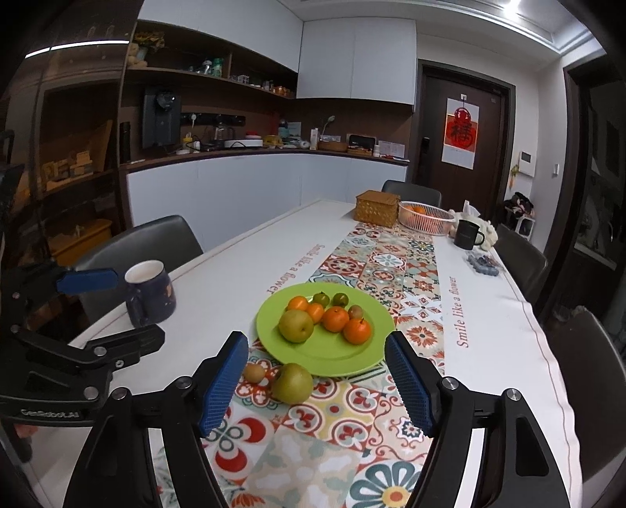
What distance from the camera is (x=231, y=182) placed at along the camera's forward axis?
1.264 meters

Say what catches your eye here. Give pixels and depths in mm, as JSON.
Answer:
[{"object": "mug", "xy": [151, 293], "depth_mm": 323}, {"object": "yellow-green pear", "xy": [295, 326], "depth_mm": 328}, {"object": "lime green plate", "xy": [352, 362], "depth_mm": 309}, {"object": "table runner", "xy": [395, 269], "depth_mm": 590}]

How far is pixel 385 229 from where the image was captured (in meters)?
0.868

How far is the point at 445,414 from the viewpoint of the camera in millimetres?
61

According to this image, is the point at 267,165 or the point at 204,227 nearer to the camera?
the point at 204,227

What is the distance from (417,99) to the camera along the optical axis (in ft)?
4.993

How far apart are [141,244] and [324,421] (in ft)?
1.811

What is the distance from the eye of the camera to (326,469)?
0.609 ft

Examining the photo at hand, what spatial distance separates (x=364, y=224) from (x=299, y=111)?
1.831 metres

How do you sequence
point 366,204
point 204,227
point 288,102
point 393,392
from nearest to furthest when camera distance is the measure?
point 393,392, point 366,204, point 204,227, point 288,102

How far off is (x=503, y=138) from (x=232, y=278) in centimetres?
253.1

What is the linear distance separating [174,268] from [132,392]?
37.7 centimetres

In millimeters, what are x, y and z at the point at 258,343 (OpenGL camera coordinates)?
(-88, -112, -346)

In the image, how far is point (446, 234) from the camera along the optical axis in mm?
891

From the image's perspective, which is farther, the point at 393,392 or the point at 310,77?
the point at 310,77

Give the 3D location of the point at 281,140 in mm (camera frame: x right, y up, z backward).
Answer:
(-331, 1214, -2031)

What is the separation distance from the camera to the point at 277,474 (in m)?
0.177

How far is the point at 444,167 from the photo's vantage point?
1936 millimetres
